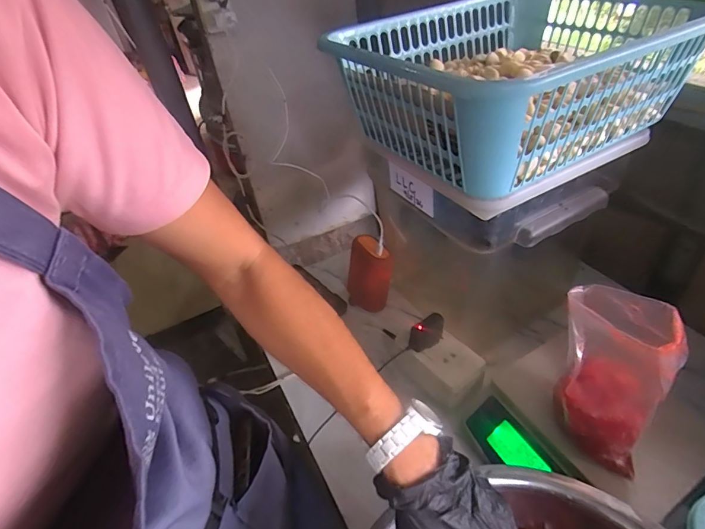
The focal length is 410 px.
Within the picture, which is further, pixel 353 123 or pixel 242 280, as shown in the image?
pixel 353 123

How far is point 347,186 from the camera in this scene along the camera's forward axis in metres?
1.359

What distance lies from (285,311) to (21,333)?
165mm

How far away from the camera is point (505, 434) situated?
522 mm

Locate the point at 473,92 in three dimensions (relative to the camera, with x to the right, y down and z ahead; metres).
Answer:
(0.093, -0.132, 0.301)

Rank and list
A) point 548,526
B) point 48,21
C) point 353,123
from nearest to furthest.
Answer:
point 48,21 < point 548,526 < point 353,123

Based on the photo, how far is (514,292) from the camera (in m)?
0.736

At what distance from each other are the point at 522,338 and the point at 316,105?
98.4cm

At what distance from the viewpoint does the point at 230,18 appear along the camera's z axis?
36.48 inches

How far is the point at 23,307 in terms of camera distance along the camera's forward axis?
0.180 meters

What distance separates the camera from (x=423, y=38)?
55.6 cm

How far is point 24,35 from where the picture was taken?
0.165 metres

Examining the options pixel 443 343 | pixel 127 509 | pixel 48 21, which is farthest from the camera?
pixel 443 343

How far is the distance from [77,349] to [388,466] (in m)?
0.198

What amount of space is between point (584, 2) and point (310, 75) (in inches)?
35.66

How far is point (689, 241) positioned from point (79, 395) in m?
0.769

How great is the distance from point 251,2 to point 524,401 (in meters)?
1.366

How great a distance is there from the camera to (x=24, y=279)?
179mm

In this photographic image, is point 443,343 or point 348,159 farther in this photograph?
point 348,159

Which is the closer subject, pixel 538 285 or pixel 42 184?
pixel 42 184

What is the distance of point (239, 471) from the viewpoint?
379mm

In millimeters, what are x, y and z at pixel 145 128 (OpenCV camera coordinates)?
(-111, -73, 224)

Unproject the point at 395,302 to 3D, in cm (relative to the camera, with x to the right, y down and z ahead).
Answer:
(8.1, 6.8, 75.0)
